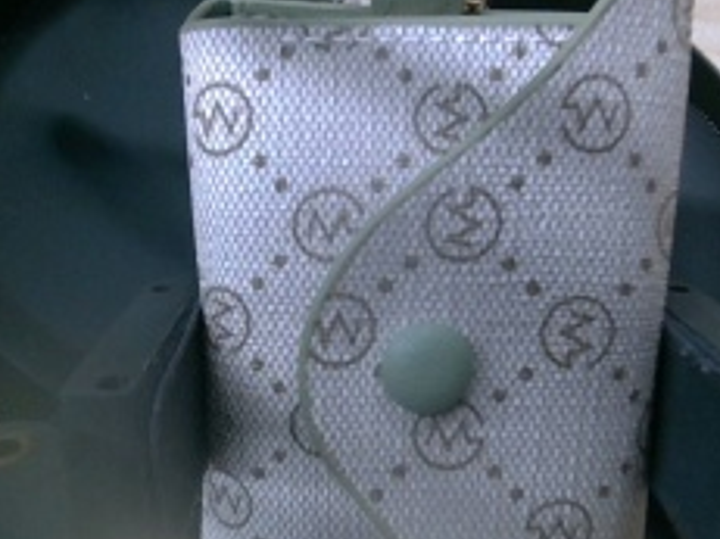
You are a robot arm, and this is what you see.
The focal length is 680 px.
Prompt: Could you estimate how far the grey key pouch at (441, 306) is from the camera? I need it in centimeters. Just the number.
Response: 7.6

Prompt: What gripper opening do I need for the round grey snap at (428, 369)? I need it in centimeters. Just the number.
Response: 1.0

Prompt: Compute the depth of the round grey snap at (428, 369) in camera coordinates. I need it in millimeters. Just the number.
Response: 76

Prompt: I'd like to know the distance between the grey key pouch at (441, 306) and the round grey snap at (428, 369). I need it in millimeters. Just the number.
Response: 7

